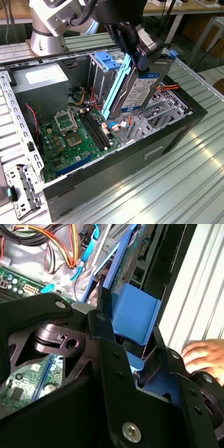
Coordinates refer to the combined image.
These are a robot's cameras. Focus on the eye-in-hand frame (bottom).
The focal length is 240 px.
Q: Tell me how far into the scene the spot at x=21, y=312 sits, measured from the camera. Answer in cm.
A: 9.2 cm
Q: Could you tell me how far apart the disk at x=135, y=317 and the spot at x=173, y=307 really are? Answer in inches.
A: 15.8 in
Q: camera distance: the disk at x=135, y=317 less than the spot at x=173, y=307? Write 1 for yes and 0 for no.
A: 1
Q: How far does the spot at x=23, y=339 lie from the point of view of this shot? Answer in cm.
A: 9.2 cm
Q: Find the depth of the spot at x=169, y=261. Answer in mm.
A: 161 mm
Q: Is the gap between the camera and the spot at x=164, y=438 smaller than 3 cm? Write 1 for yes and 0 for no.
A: 0
